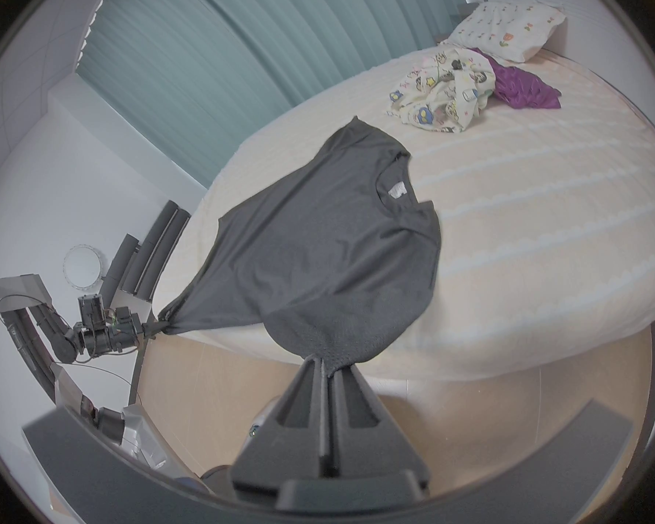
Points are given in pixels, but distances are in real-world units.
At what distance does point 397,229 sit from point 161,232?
2546 millimetres

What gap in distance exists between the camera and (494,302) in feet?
0.521

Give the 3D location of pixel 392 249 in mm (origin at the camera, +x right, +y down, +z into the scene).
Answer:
(82, -15, 235)

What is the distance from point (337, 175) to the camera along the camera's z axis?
382mm

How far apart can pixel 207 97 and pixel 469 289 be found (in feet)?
7.448

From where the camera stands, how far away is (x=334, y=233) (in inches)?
12.09

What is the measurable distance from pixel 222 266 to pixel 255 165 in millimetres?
544

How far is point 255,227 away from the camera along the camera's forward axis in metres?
0.440

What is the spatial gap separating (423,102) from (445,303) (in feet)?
1.306

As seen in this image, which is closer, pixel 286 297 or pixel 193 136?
pixel 286 297

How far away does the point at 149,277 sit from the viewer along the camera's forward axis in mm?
1596

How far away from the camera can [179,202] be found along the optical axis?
197.4 centimetres

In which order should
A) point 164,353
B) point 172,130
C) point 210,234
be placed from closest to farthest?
point 210,234 → point 164,353 → point 172,130

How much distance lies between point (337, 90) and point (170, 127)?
194.3cm

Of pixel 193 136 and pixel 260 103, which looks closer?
pixel 260 103

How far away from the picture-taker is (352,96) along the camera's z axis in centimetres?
63.2

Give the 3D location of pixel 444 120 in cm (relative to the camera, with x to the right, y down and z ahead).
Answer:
(25.0, -29.6, 30.5)

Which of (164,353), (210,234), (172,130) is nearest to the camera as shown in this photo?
(210,234)

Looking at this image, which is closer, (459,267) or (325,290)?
(459,267)

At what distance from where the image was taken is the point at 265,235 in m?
0.415

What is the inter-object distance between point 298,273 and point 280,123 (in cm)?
116.9

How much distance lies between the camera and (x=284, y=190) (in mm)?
453

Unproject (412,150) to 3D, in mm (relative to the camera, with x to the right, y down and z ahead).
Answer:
(165, -213, 316)
